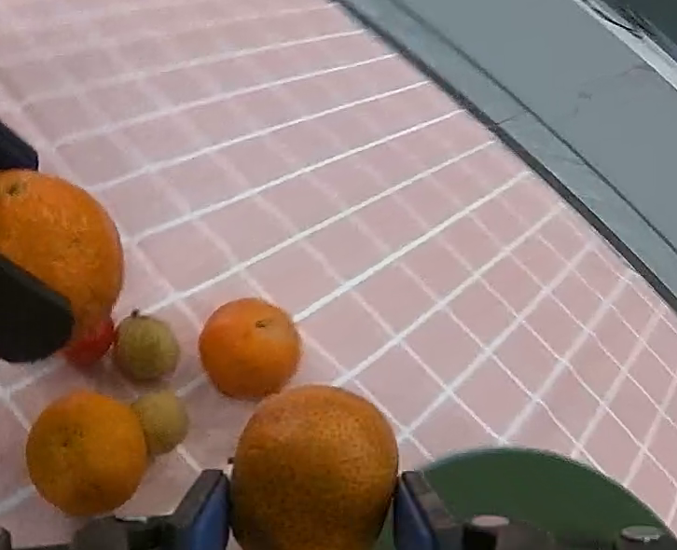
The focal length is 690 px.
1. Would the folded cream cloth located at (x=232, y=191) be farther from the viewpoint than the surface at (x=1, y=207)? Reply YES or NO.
I don't see the folded cream cloth anywhere in the frame.
